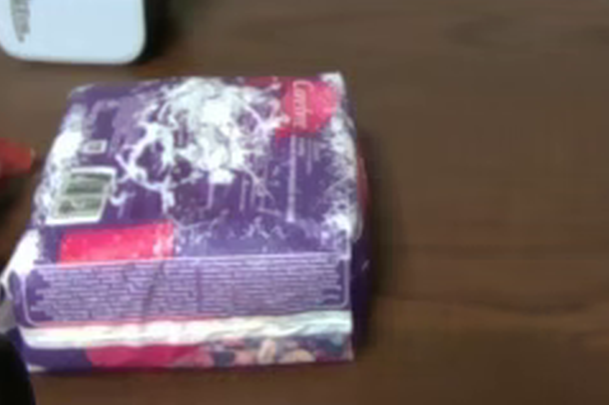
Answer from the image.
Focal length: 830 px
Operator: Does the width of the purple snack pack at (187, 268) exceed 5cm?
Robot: yes
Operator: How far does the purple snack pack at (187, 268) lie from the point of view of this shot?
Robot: The z-distance from the camera to the purple snack pack at (187, 268) is 27.0cm.
